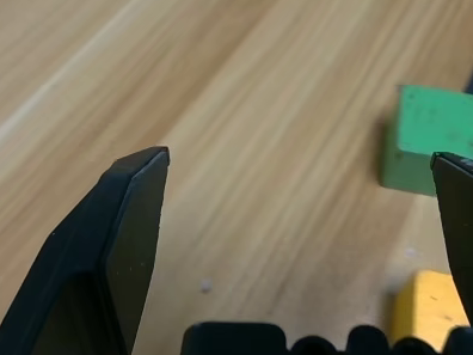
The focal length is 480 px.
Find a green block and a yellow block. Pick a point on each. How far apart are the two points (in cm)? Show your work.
Green block: at (432, 121), depth: about 22.5 cm
Yellow block: at (428, 310), depth: about 17.9 cm
Gap in the image plane: about 7.6 cm
Depth gap = 22.5 - 17.9 = 4.6 cm
Distance = sqrt(gap in the image plane^2 + depth gap^2) = sqrt(7.6^2 + 4.6^2) = 8.9 cm
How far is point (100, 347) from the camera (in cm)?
8.3
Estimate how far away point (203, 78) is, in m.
0.29
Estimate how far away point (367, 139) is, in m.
0.27
